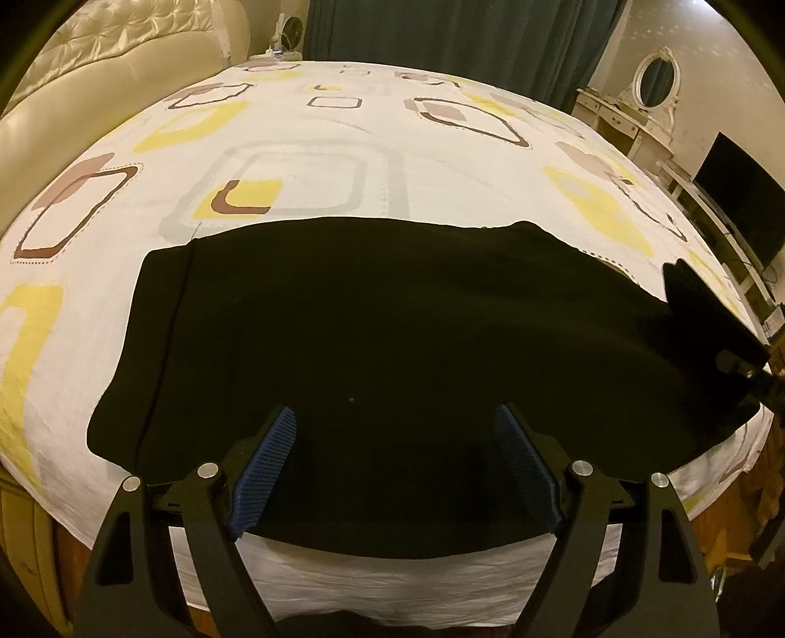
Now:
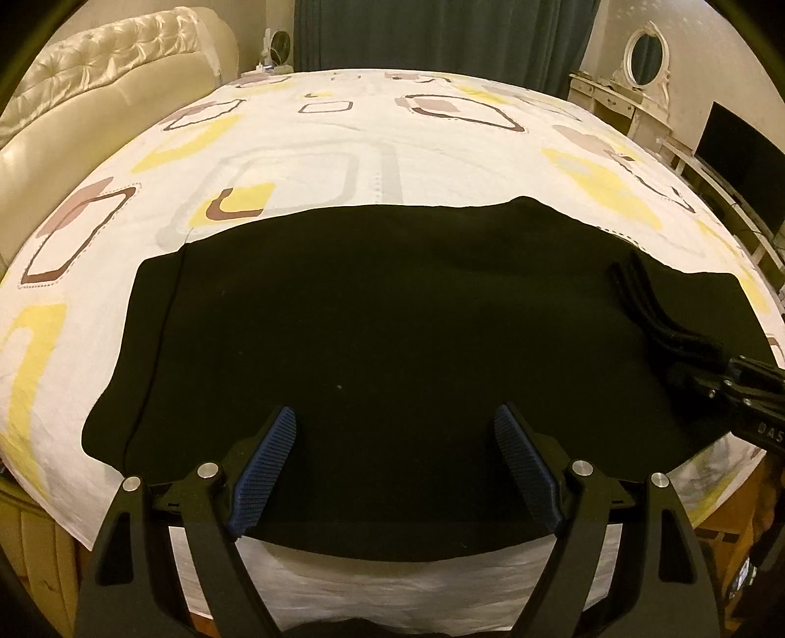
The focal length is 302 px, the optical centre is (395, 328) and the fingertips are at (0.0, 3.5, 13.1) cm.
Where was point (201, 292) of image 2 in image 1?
[212, 293]
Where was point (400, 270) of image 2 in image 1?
[407, 290]
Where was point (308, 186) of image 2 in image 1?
[316, 188]
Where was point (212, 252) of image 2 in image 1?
[221, 250]
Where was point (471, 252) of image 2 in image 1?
[473, 276]
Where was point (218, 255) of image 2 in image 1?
[227, 256]
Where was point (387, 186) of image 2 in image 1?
[393, 197]
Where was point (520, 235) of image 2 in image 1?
[521, 259]
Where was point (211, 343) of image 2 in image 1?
[222, 347]
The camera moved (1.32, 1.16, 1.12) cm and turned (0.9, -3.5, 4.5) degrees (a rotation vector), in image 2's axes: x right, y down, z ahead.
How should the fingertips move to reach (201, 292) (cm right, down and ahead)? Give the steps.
Same point in image 1: (212, 293)
Lens distortion: too large to triangulate
Estimated depth: about 15.4 cm
Right of the camera: about -11.7 cm
Down from the camera: about -2.2 cm
Offset = (right, down, depth) - fingertips = (-11.7, -2.2, 15.4) - (0.0, 3.5, 13.1) = (-11.7, -5.7, 2.3) cm
Between the fingers? no
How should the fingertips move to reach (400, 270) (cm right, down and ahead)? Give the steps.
Same point in image 1: (407, 290)
Lens distortion: small
Without the rotation = (407, 290) rotated by (-0.9, 3.5, -4.5) degrees = (423, 293)
Shift in x = 423 - 400 = 23 px
Pixels from centre = 423 - 395 = 28 px
Depth = (focal length * move right - pixels from centre * move ahead) / shift = (302 * 1.32 - 28 * 1.12) / 23 = (398.64 - 31.36) / 23 = 367.28 / 23 = 16.0 cm
Right of the camera = (x - centre x) * depth / focal length = (400 - 395) * 16.0 / 302 = 0.3 cm
Down from the camera = (y - centre y) * depth / focal length = (270 - 328) * 16.0 / 302 = -3.1 cm
Offset = (right, down, depth) - fingertips = (0.3, -3.1, 16.0) - (0.0, 3.5, 13.1) = (0.3, -6.6, 2.9) cm
Between the fingers? no
